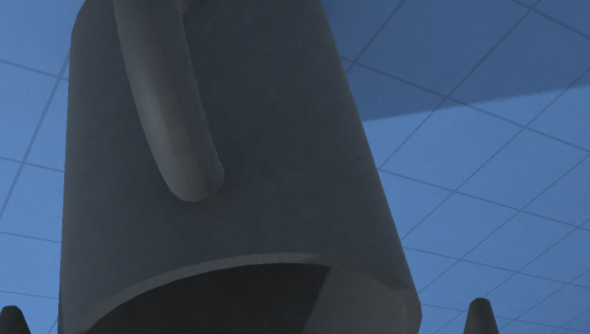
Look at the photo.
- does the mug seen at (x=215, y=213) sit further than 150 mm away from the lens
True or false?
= false
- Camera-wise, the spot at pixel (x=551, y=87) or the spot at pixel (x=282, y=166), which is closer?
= spot at pixel (x=282, y=166)
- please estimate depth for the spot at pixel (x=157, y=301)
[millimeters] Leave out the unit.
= 175
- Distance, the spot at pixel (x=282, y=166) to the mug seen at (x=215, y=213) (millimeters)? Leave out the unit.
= 16
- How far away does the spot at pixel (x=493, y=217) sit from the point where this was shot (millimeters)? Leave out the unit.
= 286
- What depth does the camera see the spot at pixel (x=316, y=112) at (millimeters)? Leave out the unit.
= 140
